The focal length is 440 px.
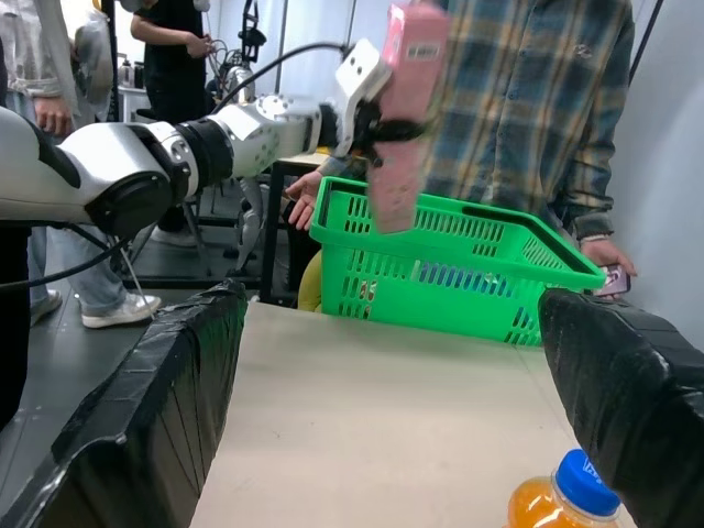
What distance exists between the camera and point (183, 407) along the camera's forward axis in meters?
0.065

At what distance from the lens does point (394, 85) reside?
1.196 feet

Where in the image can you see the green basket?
[451,271]

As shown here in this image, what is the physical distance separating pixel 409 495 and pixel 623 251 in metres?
0.848

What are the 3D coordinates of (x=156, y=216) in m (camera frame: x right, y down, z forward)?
(-0.148, -0.040, 0.330)

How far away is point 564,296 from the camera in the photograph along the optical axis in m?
0.091

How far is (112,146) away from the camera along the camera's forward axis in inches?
12.17

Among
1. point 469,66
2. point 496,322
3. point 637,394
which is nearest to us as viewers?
point 637,394

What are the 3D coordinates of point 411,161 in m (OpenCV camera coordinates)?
(0.062, -0.106, 0.432)

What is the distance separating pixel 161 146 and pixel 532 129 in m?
0.773

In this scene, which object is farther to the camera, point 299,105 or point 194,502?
point 299,105

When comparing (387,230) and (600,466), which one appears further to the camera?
(387,230)

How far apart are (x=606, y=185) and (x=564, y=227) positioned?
0.121 meters

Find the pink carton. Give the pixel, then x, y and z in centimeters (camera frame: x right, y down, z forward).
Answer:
(403,109), at (4.8, -14.1, 38.3)

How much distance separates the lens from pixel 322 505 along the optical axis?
0.325m

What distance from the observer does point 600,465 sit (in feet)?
0.252

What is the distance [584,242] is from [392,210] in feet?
2.004

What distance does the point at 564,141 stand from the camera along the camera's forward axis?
89.9 cm

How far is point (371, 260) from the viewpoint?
1.857ft
